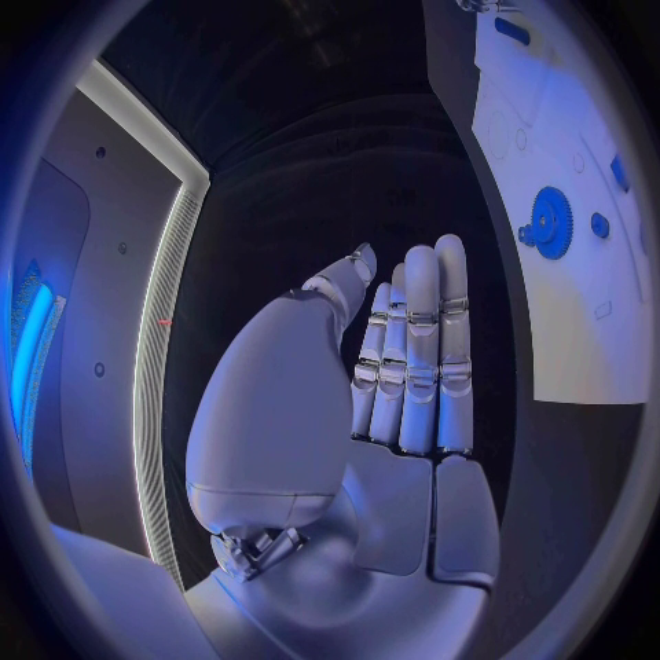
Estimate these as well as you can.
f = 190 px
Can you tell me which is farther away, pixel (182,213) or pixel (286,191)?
Farther: pixel (182,213)
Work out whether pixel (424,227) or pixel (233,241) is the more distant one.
My answer is pixel (233,241).
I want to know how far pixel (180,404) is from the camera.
89.7 cm.
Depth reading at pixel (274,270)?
Maybe 73.3 cm.
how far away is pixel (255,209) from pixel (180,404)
Roughly 103.6 cm.
